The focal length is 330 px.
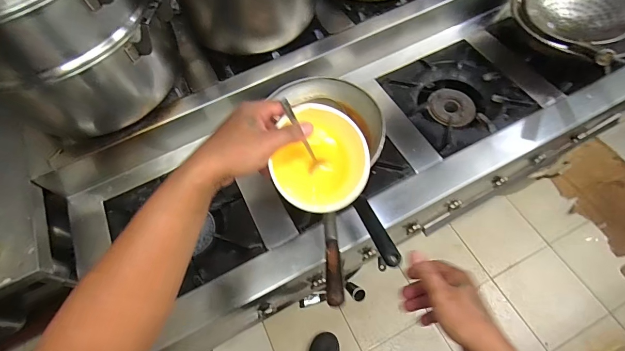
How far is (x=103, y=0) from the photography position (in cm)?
56.0

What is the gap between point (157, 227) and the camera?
0.31 meters

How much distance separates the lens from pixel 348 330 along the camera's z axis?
4.209 feet

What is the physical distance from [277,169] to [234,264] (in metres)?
0.38

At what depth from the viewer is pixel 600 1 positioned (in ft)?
2.80

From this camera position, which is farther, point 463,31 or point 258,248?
point 463,31

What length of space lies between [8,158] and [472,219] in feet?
5.18

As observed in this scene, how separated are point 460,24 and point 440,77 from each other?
7.62 inches

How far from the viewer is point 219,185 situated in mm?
339

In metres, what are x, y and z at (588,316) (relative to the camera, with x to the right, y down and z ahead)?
(1.013, 0.517, 1.203)

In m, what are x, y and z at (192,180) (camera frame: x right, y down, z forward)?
(-0.113, 0.005, 0.309)

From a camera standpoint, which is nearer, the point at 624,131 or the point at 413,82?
the point at 413,82

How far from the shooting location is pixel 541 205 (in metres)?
1.42

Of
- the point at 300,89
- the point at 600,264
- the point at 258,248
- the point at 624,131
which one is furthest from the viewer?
the point at 624,131

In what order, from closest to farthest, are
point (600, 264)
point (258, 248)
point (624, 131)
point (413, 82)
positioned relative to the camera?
point (258, 248) < point (413, 82) < point (600, 264) < point (624, 131)

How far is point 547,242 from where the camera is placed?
138.6 centimetres

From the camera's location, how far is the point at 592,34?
0.87 meters

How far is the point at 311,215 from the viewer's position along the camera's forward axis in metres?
0.71

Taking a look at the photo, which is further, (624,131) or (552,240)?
(624,131)

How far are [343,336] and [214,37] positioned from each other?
1136 mm

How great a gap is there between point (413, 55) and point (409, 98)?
0.19 meters

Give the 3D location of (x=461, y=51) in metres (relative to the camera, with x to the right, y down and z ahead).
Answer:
(0.424, -0.354, 0.937)

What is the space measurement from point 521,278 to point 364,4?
3.913 ft
